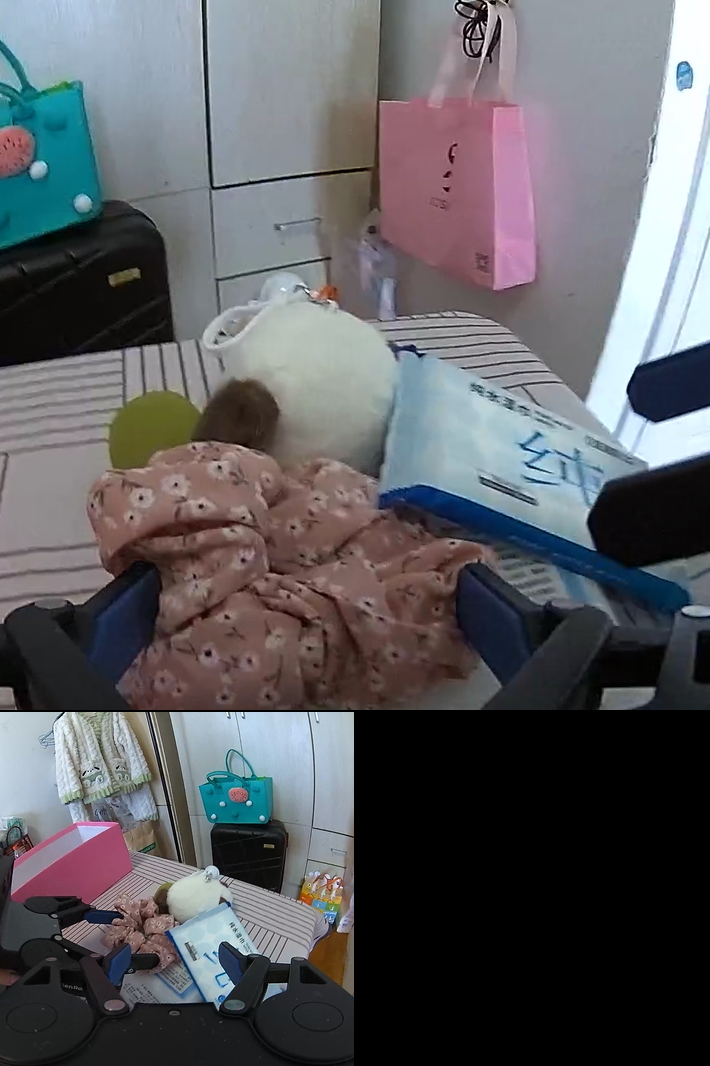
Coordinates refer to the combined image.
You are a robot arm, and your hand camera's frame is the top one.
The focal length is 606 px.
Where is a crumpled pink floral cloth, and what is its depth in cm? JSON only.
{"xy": [284, 581], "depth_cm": 13.9}
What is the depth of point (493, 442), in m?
0.200
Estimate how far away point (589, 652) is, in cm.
8.1
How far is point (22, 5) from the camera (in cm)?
67.7
